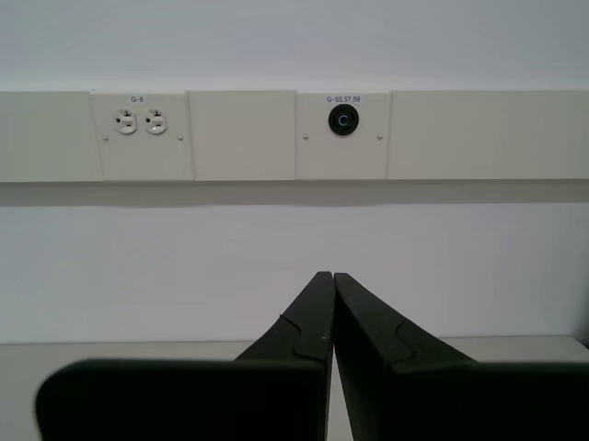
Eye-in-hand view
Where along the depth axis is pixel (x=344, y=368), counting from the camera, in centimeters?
Close to 9cm.
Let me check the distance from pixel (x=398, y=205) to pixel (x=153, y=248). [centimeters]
I get 42cm.
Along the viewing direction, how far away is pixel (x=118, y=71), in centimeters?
Around 50cm.
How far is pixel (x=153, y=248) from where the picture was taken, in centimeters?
The depth is 60cm.
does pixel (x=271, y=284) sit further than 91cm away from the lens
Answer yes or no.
no
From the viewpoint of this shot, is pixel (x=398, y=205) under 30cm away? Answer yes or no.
no
